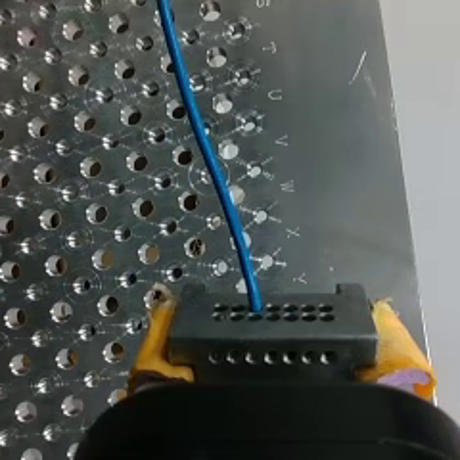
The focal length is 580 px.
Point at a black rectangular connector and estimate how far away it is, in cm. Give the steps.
Location: (307, 340)
Endpoints: (171, 332), (374, 332)
Apparent span = 374 - 171 = 203 px
Actual span: about 4.1 cm
Distance = focal length * actual span / apparent span = 580 * 4.1 / 203 = 11.7 cm
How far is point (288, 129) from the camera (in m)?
0.250
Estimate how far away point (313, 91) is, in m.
0.250
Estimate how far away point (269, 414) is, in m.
0.082
